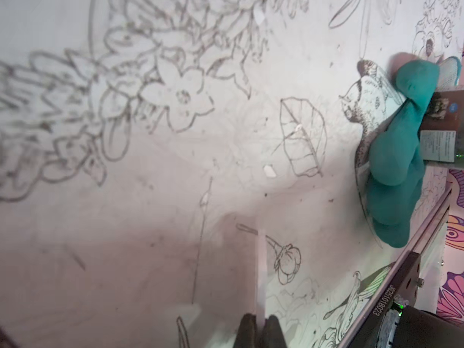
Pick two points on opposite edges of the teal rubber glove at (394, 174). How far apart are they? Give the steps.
Physical size ≈ 12.6 cm
Edges: (384, 241), (412, 61)
Size in the image = √((412 - 384)² + (241 - 61)²) = 182 px
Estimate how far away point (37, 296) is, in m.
0.061
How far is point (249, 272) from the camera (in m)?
0.112
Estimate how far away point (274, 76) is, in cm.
10.5
